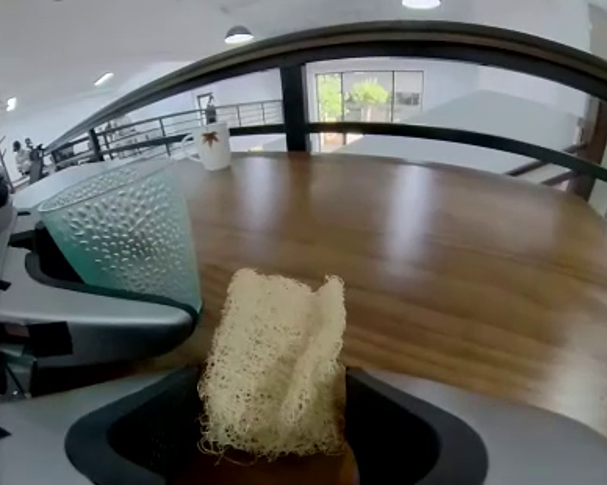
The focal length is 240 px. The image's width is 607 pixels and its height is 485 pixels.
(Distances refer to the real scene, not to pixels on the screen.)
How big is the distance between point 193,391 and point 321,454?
61mm

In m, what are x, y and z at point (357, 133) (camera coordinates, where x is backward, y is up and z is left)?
(-0.557, 0.268, -0.137)

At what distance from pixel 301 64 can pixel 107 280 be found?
619mm

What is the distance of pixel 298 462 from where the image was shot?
0.077m

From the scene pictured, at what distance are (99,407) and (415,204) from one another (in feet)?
1.051

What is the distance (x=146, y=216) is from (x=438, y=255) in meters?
0.214

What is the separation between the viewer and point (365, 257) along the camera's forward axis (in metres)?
0.193

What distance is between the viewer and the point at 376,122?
0.533 metres

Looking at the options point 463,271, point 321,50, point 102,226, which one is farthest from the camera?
point 321,50

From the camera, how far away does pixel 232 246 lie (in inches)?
8.43

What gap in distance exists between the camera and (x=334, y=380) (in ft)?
0.319

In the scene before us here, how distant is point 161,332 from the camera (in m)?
0.091

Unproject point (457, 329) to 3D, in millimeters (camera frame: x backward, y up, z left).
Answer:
(-129, -52, -96)

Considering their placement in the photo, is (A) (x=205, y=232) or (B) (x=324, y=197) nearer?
(A) (x=205, y=232)

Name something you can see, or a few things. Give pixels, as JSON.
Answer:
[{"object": "dark railing", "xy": [529, 55]}]

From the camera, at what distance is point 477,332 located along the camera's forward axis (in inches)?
4.94

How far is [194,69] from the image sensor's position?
0.590 metres
